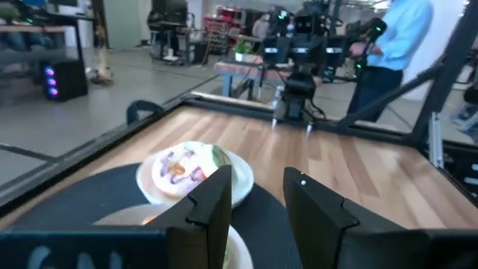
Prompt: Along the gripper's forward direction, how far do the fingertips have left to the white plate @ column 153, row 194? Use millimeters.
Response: 223 mm

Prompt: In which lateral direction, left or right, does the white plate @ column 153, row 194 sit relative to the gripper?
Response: left

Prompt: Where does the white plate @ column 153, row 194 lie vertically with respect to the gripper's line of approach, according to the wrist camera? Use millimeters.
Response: 155 mm down

